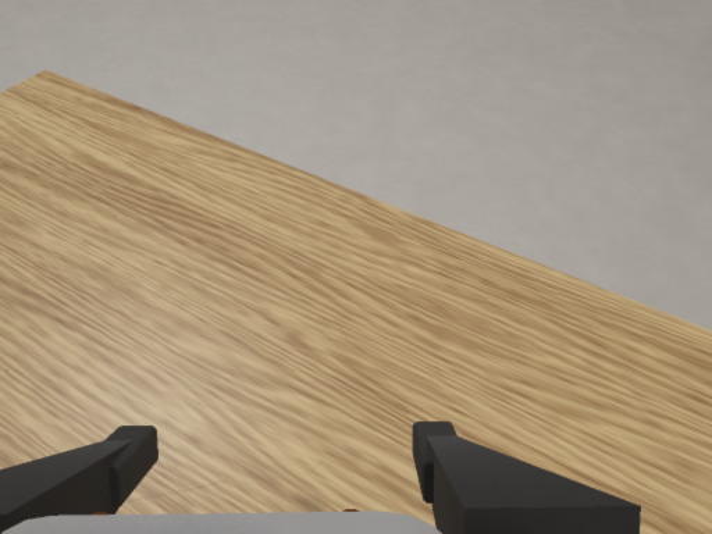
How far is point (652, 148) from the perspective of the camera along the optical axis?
4.935ft

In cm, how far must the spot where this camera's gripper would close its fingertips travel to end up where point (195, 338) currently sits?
14.1

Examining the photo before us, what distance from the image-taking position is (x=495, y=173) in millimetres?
1423

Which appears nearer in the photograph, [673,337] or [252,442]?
[252,442]

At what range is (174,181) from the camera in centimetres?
33.3

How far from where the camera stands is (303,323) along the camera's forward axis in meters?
0.263

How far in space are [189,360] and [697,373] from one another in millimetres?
238

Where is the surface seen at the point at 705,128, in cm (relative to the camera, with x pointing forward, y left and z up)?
(157.0, -103.9, 41.1)

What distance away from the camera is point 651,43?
1.915 meters

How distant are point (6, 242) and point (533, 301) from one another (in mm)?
291

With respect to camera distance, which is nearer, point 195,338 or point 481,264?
point 195,338

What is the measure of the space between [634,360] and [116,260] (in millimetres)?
271

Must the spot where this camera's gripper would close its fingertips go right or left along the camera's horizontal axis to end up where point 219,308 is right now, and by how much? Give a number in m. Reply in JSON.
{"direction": "left", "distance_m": 0.052}

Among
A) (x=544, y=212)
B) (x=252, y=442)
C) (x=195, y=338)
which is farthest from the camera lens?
(x=544, y=212)

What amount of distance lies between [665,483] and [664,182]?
55.60 inches

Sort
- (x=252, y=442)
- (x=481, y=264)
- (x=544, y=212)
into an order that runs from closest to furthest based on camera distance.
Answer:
1. (x=252, y=442)
2. (x=481, y=264)
3. (x=544, y=212)

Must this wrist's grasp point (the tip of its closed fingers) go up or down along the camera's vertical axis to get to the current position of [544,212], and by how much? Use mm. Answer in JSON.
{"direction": "up", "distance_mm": 180}

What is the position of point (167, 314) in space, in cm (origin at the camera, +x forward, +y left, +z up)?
(26.6, 9.5, -2.4)

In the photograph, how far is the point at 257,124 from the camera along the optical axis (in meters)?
1.558

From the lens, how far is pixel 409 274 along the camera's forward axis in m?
0.285

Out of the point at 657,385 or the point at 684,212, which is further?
the point at 684,212

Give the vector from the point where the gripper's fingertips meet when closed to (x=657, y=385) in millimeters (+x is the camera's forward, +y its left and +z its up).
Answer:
(114, -156, -12)

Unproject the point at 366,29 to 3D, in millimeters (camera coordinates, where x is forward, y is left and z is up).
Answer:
(1961, -39, 879)

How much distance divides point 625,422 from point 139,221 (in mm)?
273

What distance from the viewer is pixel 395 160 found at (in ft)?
4.769

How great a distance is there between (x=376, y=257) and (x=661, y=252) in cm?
118.0

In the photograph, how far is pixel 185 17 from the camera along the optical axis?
79.19 inches
